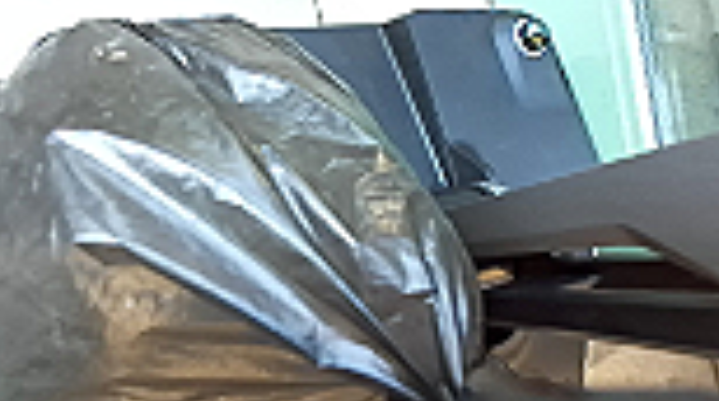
Need depth of point (403, 380) from the camera. Roughly is fine.
=> 0.12 meters
Need depth of point (7, 398) from the camera. Roughly is fine.
=> 0.16 meters
Need depth of point (357, 300) from the camera. Roughly is fine.
=> 0.12 meters
Need depth of point (483, 380) from the camera. Roughly is fine.
=> 0.11 meters
Need depth of point (408, 100) from the camera. Roughly is fine.
=> 0.56 meters
Need depth of point (679, 338) from the camera. Roughly is fine.
=> 0.13 meters
